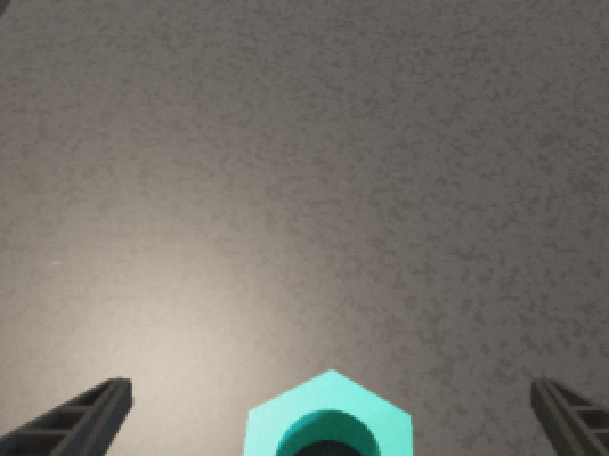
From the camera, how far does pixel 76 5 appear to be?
0.298m

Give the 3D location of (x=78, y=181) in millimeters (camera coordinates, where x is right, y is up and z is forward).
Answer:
(-80, 17, 224)

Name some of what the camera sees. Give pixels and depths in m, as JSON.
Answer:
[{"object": "nut", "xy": [318, 422], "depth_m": 0.153}]

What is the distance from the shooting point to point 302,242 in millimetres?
203

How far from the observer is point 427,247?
0.201m

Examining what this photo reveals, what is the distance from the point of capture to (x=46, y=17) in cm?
29.2

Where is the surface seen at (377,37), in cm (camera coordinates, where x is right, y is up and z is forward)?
(3.5, 9.0, 27.8)

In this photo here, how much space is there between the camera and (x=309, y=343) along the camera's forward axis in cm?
18.0

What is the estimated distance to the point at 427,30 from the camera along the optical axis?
0.921 feet

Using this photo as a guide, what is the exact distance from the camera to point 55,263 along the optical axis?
201mm

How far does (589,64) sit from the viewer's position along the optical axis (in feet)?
0.860
